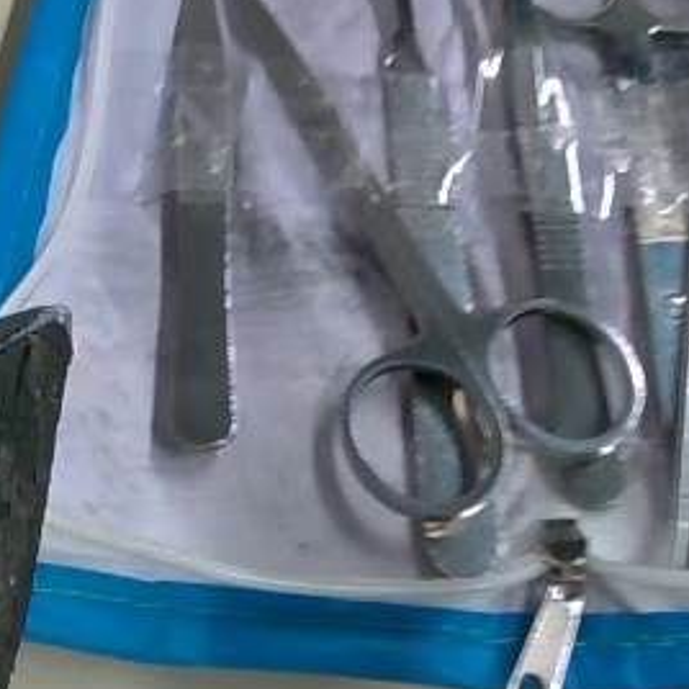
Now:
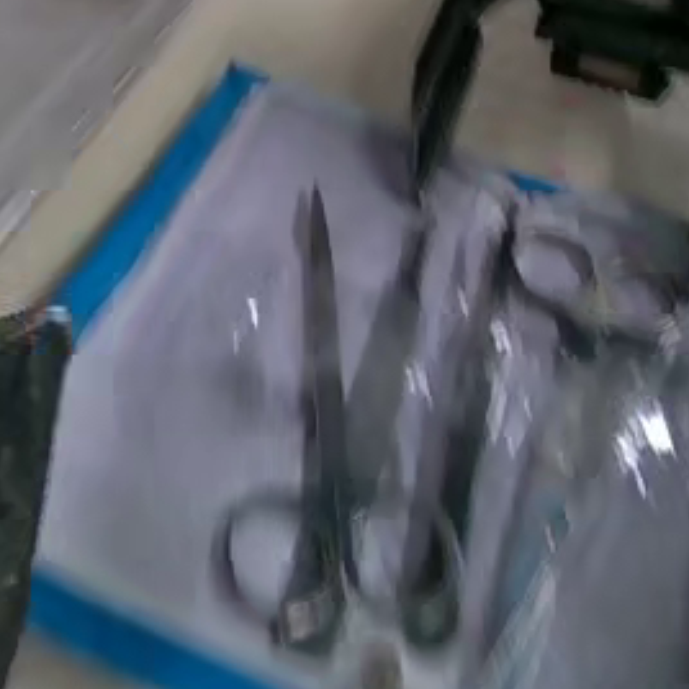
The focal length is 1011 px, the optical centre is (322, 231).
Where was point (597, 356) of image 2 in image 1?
[657, 73]
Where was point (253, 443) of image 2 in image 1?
[296, 308]
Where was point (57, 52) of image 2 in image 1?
out of view
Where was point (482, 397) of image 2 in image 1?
[554, 168]
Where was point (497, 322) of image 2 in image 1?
[535, 68]
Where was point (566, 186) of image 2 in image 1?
out of view
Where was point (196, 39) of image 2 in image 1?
out of view
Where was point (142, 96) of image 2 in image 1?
out of view
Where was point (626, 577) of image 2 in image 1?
out of view
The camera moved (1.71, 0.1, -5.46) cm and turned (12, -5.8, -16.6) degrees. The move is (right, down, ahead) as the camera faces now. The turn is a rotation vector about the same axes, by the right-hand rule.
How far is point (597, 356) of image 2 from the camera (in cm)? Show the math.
Same point in image 1: (657, 73)
Lens distortion: small
With the camera's turn undone = (657, 73) rotated by (-12, 5.8, 16.6) degrees = (775, 403)
Disparity in x = 775 - 597 = 178 px
Pixels from centre = 775 - 322 = 453 px
Depth = (focal length * move right - pixels from centre * move ahead) / disparity = (1011 * 1.71 - 453 * (-5.46)) / 178 = (1728.81 - (-2473.38)) / 178 = 4202.19 / 178 = 23.6 cm
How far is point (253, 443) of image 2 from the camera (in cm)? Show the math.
Same point in image 1: (296, 308)
Lens distortion: small
With the camera's turn undone = (296, 308) rotated by (-12, 5.8, 16.6) degrees = (345, 529)
Disparity in x = 345 - 253 = 92 px
Pixels from centre = 345 - 322 = 23 px
Depth = (focal length * move right - pixels from centre * move ahead) / disparity = (1011 * 1.71 - 23 * (-5.46)) / 92 = (1728.81 - (-125.58)) / 92 = 1854.39 / 92 = 20.2 cm
